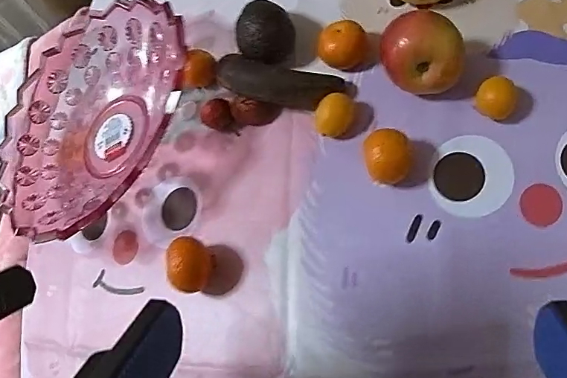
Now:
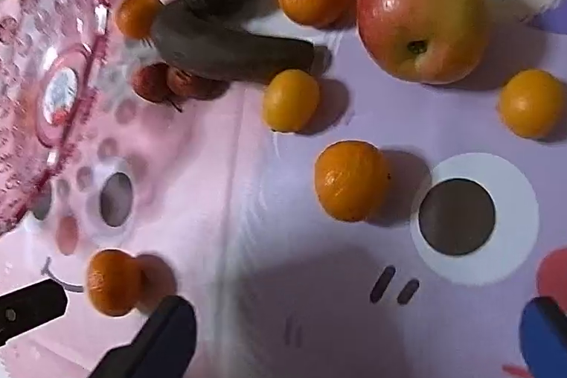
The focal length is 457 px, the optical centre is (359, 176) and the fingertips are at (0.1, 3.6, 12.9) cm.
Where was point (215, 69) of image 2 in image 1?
[279, 94]
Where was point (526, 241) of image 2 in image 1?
[508, 185]
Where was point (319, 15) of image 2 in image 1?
[347, 60]
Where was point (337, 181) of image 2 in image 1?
[381, 154]
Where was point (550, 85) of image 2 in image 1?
[508, 86]
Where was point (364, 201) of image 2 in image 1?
[399, 168]
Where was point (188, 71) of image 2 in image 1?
[255, 98]
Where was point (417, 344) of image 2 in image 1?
[446, 267]
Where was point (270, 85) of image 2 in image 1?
[319, 105]
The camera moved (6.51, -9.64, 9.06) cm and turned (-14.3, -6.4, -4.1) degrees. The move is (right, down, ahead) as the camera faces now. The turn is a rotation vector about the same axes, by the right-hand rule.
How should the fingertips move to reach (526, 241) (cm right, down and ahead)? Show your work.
In image 1: (508, 185)
Lens distortion: small
Corrected for the turn = (508, 185) rotated by (14.3, 6.4, 4.1) degrees = (575, 80)
Parallax in y = 80 - 241 = -161 px
Pixels from centre = 80 - 176 = -96 px
Depth = (focal length * move down - pixels from centre * move ahead) / parallax = (457 * (-9.64) - (-96) * 9.06) / (-161) = (-4405.48 - (-869.76)) / (-161) = -3535.72 / (-161) = 22.0 cm
Right of the camera ≈ 8.5 cm
Down from the camera ≈ 3.3 cm
Offset = (right, down, depth) - fingertips = (8.5, 3.3, 22.0) - (0.1, 3.6, 12.9) = (8.4, -0.3, 9.1) cm
Between the fingers? no
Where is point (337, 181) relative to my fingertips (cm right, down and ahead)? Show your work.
In image 1: (381, 154)
Lens distortion: small
Corrected for the turn = (381, 154) rotated by (14.3, 6.4, 4.1) degrees = (441, 38)
Parallax in y = 38 - 181 = -143 px
Pixels from centre = 38 - 176 = -138 px
Depth = (focal length * move down - pixels from centre * move ahead) / parallax = (457 * (-9.64) - (-138) * 9.06) / (-143) = (-4405.48 - (-1250.28)) / (-143) = -3155.2 / (-143) = 22.1 cm
Right of the camera = (x - centre x) * depth / focal length = (337 - 359) * 22.1 / 457 = -1.1 cm
Down from the camera = (y - centre y) * depth / focal length = (181 - 176) * 22.1 / 457 = 0.2 cm
Offset = (right, down, depth) - fingertips = (-1.1, 0.2, 22.1) - (0.1, 3.6, 12.9) = (-1.2, -3.4, 9.2) cm
Between the fingers? no
